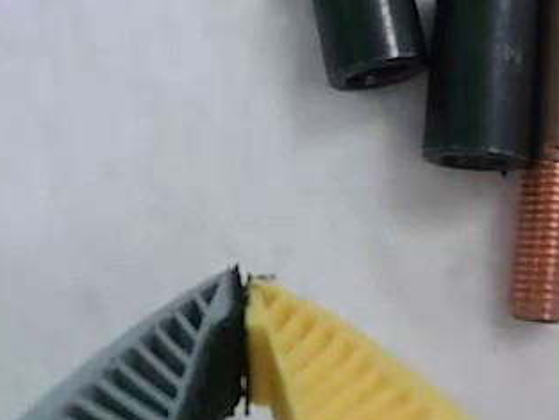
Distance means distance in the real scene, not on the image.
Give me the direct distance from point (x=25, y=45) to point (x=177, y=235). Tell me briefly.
Looks like 52 mm.
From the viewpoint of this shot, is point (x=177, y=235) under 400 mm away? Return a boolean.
true
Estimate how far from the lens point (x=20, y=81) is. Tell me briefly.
Close to 166 mm.
